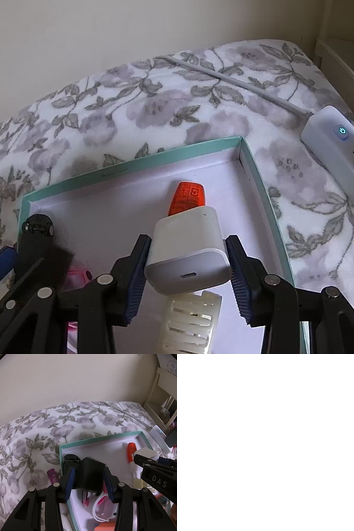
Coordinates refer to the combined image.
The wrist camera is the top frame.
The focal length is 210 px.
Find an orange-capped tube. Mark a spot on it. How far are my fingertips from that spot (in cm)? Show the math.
Where the fingertips would meet: at (187, 242), depth ≈ 12.9 cm
Orange-capped tube: at (187, 198), depth ≈ 15.8 cm
Ahead = object depth − fingertip depth = 15.8 − 12.9 = 2.9 cm
Right of the fingertips ≈ 0.0 cm
Down from the fingertips ≈ -2.6 cm
Total distance = √(ahead² + right² + down²) = √(2.9² + 0.0² + (-2.6)²) = 3.9 cm
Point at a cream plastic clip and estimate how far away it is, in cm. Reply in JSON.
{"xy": [187, 333], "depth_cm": 9.5}
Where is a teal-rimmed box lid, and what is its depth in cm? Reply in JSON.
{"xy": [134, 168], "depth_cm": 17.8}
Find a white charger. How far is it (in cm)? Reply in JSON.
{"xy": [187, 252], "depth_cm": 9.3}
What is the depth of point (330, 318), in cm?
5.1
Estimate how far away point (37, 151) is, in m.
0.23
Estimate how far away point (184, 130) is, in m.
0.21
